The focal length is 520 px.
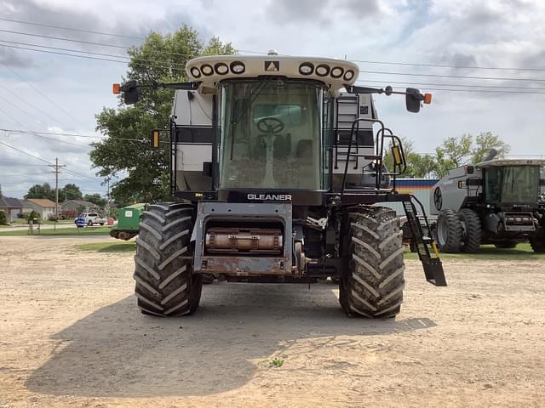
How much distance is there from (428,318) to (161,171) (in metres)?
25.7

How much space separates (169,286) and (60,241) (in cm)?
2055

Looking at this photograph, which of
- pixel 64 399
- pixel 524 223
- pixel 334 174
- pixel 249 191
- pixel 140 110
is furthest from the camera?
pixel 140 110

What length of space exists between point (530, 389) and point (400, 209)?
24.9 meters

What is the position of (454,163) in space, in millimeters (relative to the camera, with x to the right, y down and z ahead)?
(19164, -4264, 54562)

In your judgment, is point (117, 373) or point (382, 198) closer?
point (117, 373)

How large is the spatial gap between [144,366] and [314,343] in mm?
1716

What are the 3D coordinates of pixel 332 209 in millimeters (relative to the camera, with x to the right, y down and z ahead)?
(772, 71, 6660)

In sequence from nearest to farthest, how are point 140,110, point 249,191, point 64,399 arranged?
1. point 64,399
2. point 249,191
3. point 140,110

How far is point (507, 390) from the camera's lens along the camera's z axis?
3920mm

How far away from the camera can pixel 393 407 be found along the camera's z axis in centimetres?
360

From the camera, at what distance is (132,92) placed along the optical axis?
6.61 m

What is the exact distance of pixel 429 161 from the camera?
58031mm

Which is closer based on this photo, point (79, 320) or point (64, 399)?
point (64, 399)

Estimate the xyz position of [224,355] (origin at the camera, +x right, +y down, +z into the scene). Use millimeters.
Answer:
(-448, 1416, 4820)

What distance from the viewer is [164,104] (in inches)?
1161

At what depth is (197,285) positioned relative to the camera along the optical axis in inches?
256

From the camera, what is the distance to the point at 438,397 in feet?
12.4

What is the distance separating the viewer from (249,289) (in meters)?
9.15

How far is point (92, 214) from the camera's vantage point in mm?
61156

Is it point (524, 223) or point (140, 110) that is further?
point (140, 110)

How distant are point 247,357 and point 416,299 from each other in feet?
13.4

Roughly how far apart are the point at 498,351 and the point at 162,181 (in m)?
25.3
